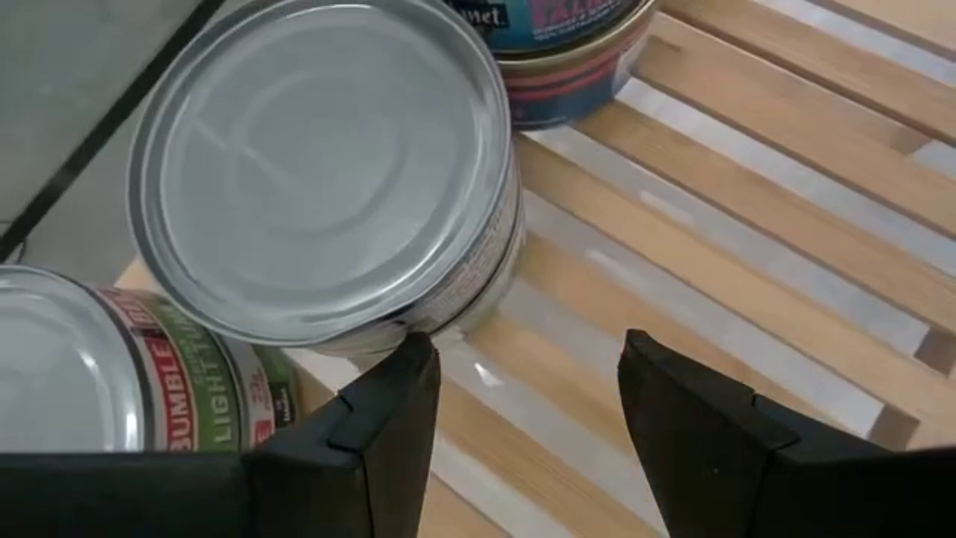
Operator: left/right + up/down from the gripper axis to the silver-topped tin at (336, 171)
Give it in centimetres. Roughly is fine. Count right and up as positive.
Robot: -4, 4
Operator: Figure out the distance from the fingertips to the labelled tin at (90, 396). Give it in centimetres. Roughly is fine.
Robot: 9
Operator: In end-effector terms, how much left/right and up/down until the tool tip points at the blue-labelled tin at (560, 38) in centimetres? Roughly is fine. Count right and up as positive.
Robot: 1, 7
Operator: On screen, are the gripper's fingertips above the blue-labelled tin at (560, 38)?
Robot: no
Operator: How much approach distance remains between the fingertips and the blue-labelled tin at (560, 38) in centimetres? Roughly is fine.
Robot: 4
